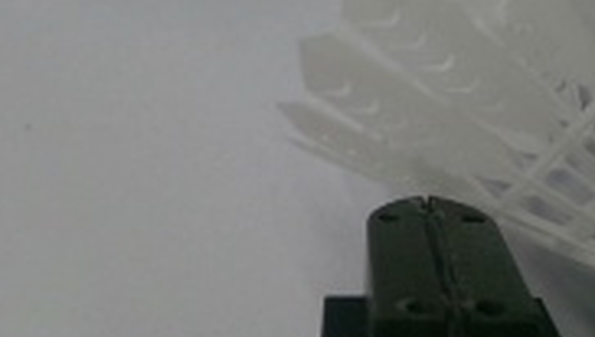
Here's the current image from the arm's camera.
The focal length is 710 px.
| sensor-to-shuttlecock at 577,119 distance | 8.6 centimeters |
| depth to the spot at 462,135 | 9.8 centimeters |
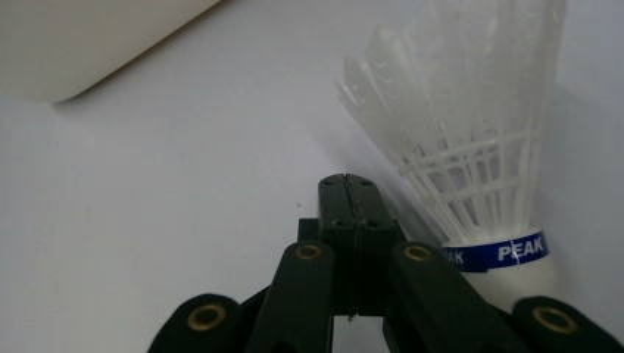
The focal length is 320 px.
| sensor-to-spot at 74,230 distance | 14.8 centimeters |
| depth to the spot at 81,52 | 15.5 centimeters |
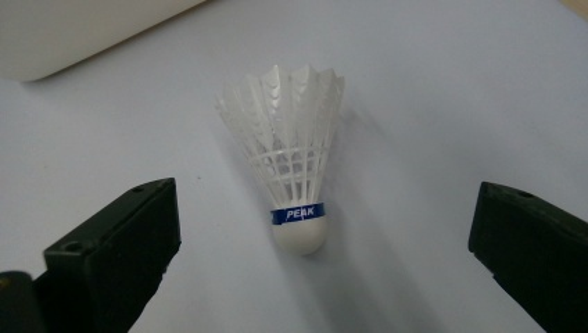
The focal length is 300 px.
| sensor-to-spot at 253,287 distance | 14.8 centimeters |
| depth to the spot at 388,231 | 15.0 centimeters |
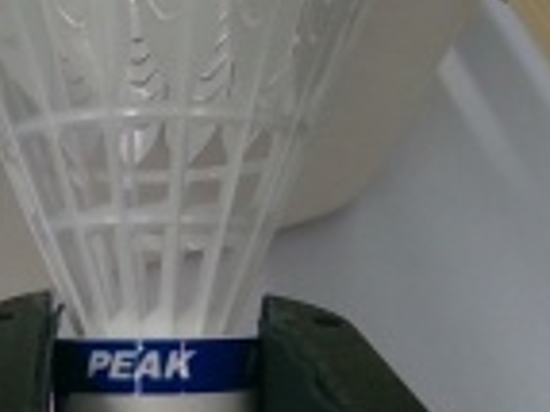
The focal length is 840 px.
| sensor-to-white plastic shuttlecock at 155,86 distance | 8.4 centimeters |
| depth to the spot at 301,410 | 8.5 centimeters |
